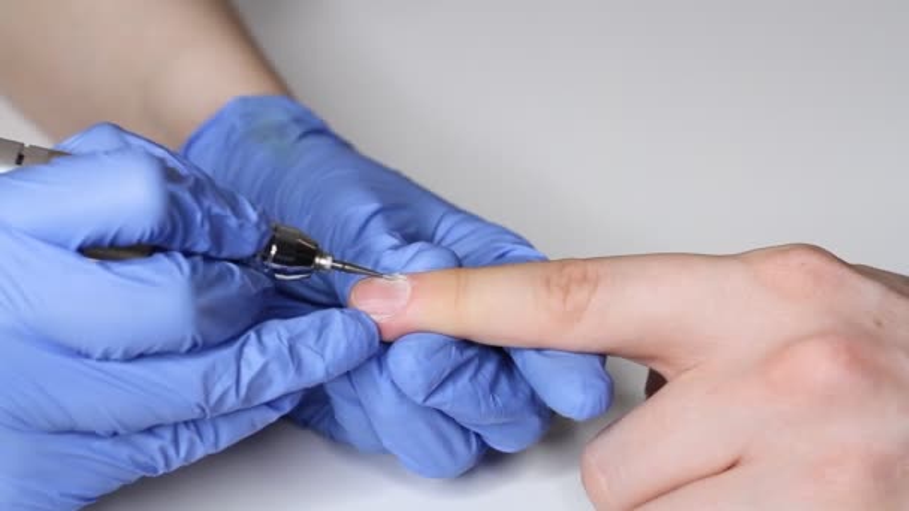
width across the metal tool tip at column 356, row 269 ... 2mm
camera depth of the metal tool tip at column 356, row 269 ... 335mm
